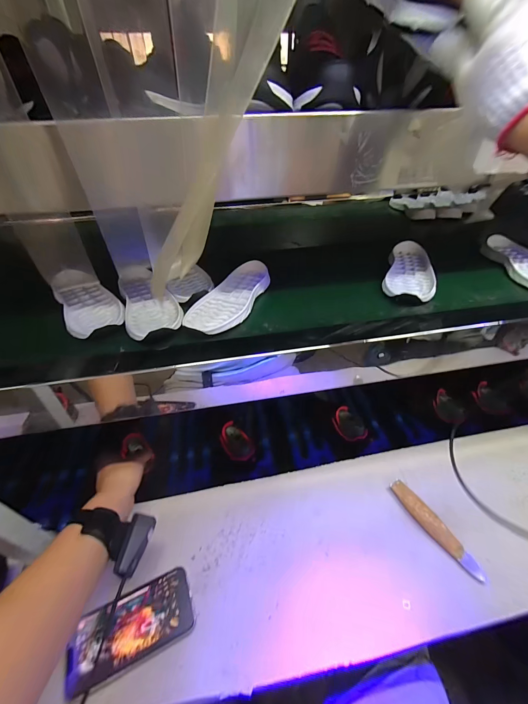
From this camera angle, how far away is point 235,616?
40.2cm

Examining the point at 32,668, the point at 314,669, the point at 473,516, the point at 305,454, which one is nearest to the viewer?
the point at 32,668

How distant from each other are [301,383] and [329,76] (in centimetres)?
57.9

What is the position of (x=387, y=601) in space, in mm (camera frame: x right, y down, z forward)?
(179, 361, 410)

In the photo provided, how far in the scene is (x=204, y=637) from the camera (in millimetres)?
384

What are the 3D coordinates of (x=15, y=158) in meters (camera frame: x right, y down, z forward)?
(-0.338, -0.263, 0.386)

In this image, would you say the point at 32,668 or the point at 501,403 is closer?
the point at 32,668

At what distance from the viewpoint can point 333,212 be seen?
85.7 centimetres

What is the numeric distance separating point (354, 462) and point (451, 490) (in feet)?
0.53

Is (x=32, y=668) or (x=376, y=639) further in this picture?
(x=376, y=639)

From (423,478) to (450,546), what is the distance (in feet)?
0.34

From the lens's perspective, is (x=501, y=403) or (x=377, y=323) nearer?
(x=377, y=323)

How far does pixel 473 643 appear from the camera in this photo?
32.34 inches

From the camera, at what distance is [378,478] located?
53.4 centimetres

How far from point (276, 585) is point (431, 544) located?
25.3 cm

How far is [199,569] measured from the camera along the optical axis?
0.44m

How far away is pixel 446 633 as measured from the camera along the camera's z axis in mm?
383

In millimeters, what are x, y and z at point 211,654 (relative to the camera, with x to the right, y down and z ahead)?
(-69, 398, 373)

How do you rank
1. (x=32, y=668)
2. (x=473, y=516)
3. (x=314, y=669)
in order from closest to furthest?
1. (x=32, y=668)
2. (x=314, y=669)
3. (x=473, y=516)

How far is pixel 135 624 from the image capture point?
15.26 inches

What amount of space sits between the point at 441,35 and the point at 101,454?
2.405ft

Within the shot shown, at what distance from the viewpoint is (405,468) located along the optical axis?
0.54 metres

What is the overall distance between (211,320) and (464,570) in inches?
21.08
